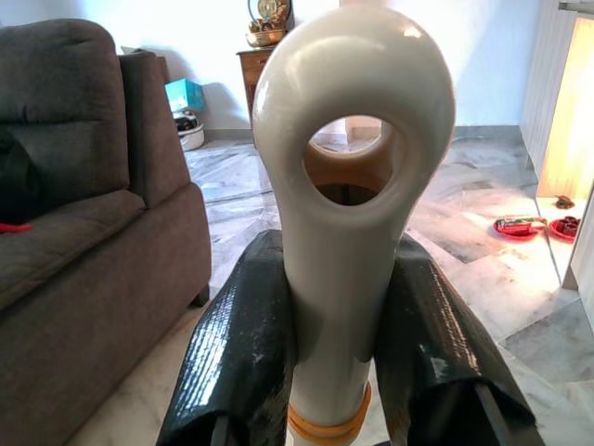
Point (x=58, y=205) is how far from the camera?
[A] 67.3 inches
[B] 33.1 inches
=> B
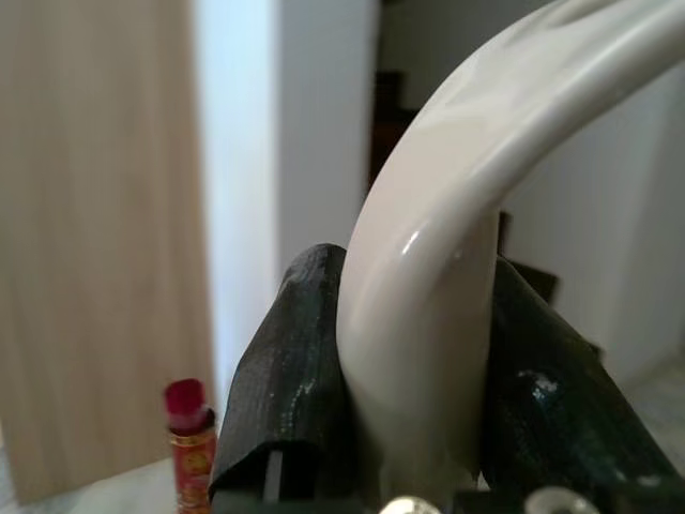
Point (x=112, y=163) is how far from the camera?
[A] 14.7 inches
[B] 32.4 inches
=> B
